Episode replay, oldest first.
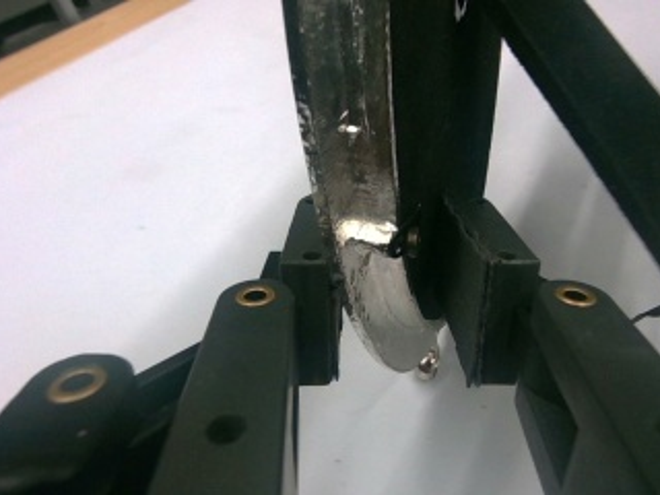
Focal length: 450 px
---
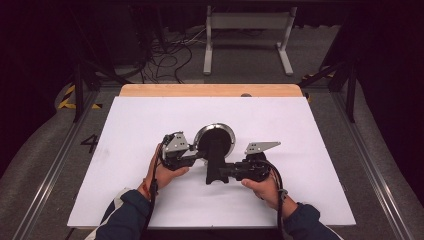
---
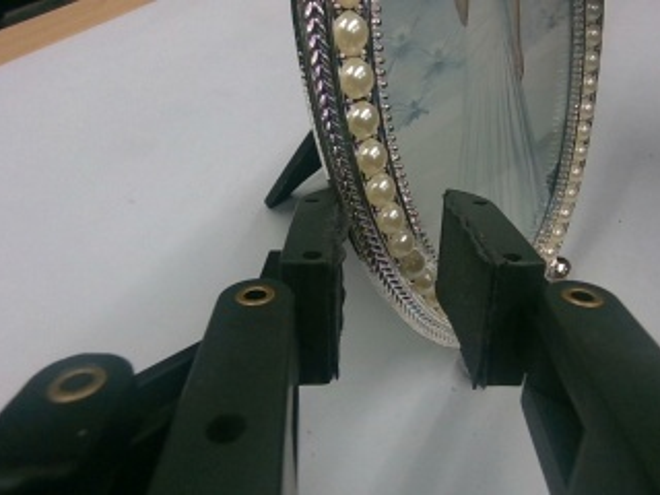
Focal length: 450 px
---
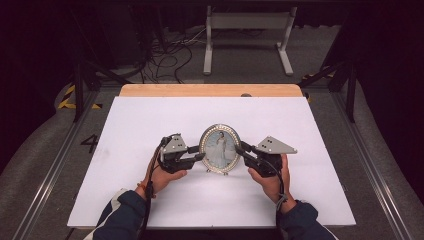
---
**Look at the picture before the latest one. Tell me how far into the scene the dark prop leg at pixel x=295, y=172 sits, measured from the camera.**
About 8.0 inches

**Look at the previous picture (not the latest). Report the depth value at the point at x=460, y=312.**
About 3.5 inches

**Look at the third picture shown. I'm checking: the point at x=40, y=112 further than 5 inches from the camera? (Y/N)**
Y

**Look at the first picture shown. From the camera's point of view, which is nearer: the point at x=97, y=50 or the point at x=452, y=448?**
The point at x=452, y=448

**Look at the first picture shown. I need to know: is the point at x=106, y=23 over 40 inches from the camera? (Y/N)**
N

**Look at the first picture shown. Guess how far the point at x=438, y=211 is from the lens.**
About 3.9 inches

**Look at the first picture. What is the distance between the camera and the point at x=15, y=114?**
About 11.3 inches

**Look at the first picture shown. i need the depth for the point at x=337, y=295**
About 3.3 inches

